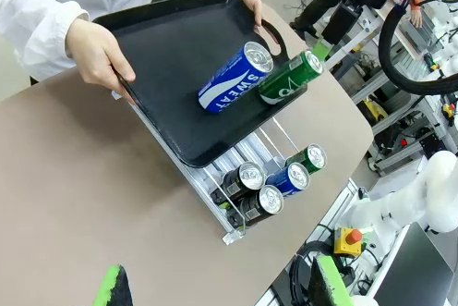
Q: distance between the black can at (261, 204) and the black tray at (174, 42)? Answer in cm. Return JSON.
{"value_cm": 33.5}

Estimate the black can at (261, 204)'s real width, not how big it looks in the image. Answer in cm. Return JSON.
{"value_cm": 4.7}

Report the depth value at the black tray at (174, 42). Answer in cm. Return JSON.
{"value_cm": 59.0}

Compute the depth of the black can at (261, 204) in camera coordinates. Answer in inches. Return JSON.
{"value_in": 21.5}

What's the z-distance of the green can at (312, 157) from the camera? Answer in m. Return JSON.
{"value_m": 0.614}

